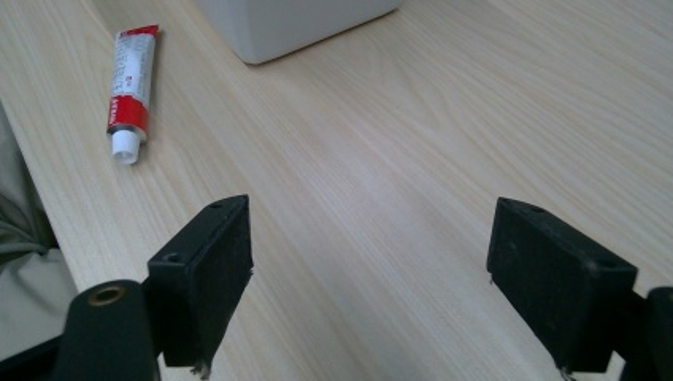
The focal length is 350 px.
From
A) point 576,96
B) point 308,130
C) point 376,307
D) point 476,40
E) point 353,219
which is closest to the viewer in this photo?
point 376,307

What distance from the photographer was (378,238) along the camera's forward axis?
201mm

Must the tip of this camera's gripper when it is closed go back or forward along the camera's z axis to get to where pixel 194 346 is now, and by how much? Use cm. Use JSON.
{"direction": "back", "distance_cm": 4.6}

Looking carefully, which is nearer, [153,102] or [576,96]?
[153,102]

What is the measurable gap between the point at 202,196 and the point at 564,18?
0.35 m

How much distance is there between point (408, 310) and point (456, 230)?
0.186ft

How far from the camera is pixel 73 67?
26.0 cm

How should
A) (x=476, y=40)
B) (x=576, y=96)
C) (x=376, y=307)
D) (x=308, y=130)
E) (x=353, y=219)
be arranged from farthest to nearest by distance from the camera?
(x=476, y=40) > (x=576, y=96) > (x=308, y=130) > (x=353, y=219) > (x=376, y=307)

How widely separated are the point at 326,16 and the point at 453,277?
0.680 feet

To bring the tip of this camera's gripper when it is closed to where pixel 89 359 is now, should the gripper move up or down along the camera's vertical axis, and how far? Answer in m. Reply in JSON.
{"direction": "down", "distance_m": 0.017}

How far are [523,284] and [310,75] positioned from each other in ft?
0.73

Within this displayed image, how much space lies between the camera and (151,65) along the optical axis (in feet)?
0.84

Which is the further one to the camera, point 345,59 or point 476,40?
point 476,40

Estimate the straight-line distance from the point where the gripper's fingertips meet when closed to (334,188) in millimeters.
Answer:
105

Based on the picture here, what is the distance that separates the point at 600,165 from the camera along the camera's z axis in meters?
0.24

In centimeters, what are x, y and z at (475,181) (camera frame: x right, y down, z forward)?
(9.1, -0.6, 22.5)

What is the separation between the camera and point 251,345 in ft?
0.56

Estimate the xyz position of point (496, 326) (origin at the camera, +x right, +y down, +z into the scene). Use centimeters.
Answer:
(8.3, 7.1, 17.9)

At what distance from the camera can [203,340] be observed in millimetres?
67

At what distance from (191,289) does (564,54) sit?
0.35 m

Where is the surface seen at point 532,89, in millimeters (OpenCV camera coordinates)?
(155, -80, 271)

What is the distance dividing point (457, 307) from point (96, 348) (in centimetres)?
17.1

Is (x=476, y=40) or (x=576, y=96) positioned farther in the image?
(x=476, y=40)

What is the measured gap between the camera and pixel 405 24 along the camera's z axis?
0.991ft

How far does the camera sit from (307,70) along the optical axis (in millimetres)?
268

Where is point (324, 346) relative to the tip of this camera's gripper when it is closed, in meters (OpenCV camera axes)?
(-0.015, 0.072, 0.059)

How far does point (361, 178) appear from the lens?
221mm
